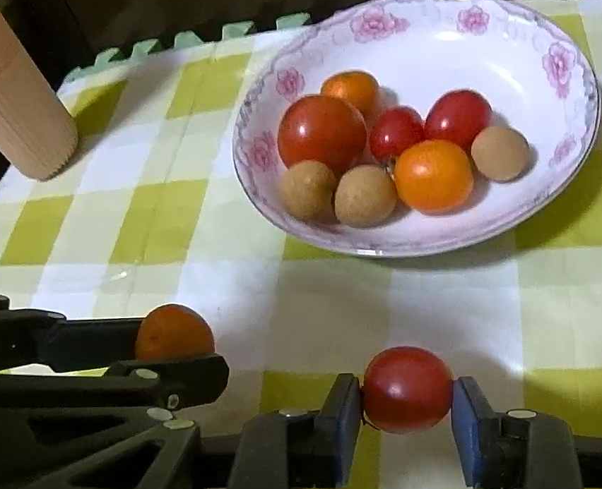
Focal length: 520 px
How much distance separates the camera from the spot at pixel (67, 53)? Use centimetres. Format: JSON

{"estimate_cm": 45.7}

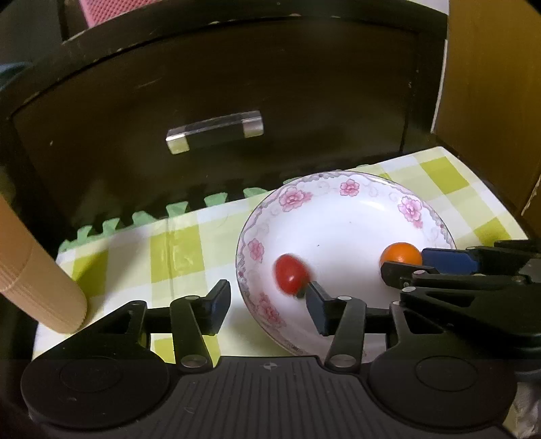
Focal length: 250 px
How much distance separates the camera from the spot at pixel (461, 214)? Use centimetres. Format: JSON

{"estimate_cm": 23.1}

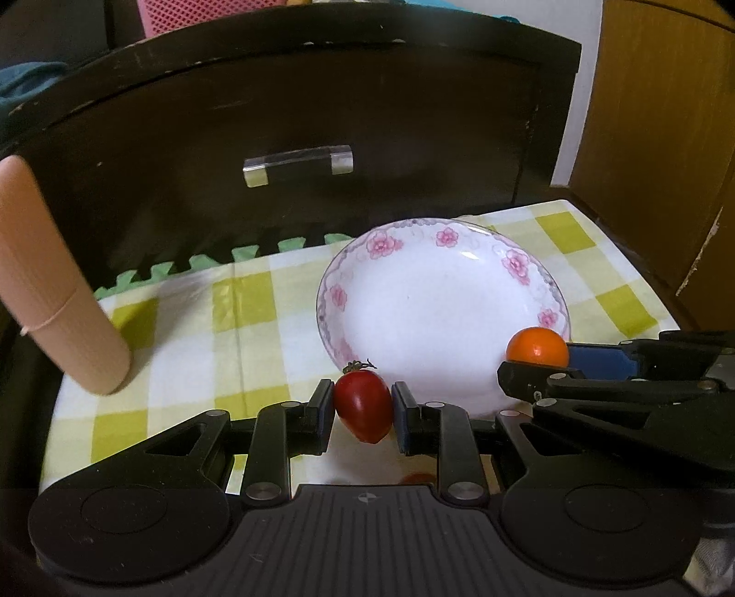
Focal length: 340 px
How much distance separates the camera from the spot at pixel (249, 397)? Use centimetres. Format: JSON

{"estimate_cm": 22.3}

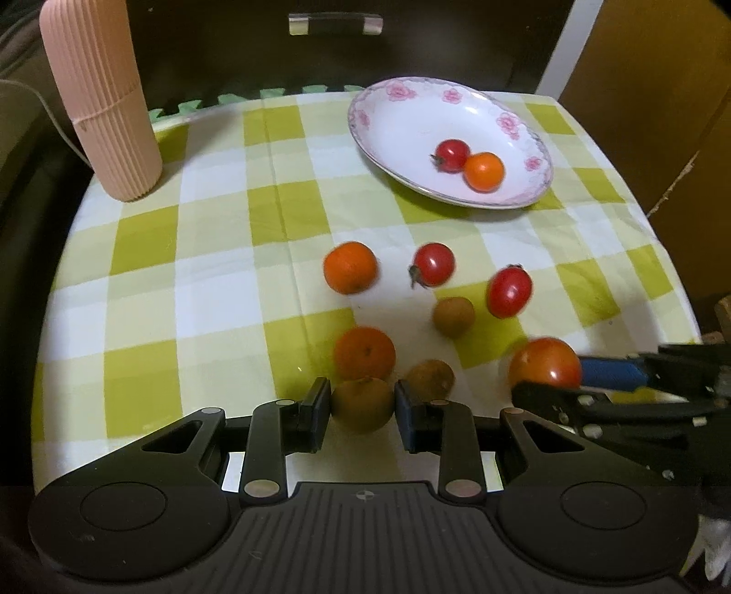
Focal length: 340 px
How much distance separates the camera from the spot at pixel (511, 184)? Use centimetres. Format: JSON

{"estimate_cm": 26.5}

